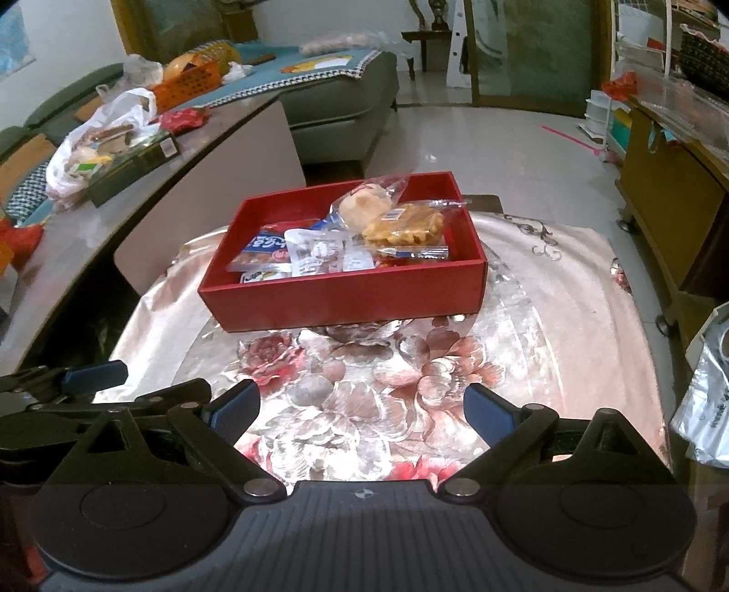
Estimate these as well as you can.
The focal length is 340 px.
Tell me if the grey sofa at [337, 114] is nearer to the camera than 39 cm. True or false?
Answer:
False
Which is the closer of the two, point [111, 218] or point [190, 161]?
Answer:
point [111, 218]
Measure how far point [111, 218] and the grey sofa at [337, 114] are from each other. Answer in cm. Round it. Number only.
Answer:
66
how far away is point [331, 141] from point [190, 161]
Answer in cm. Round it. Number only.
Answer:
51
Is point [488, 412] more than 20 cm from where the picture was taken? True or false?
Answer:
False
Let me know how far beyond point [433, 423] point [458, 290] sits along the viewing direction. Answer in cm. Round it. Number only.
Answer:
4
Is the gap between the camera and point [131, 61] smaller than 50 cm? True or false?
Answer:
False
